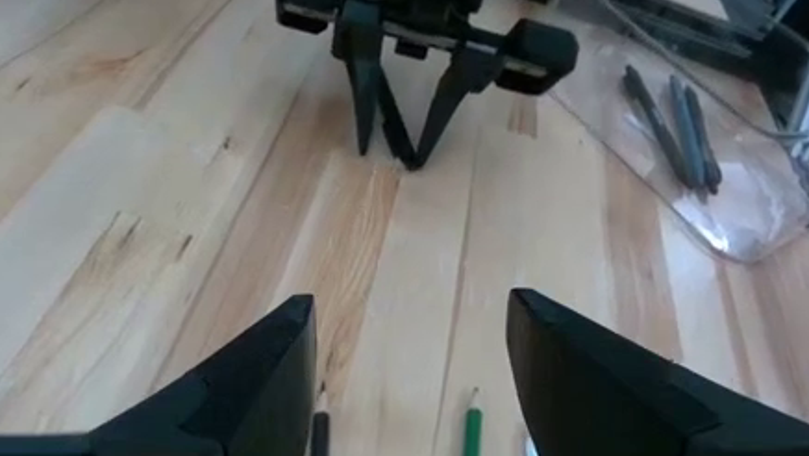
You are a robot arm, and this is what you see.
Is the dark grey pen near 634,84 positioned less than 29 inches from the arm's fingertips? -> Yes.
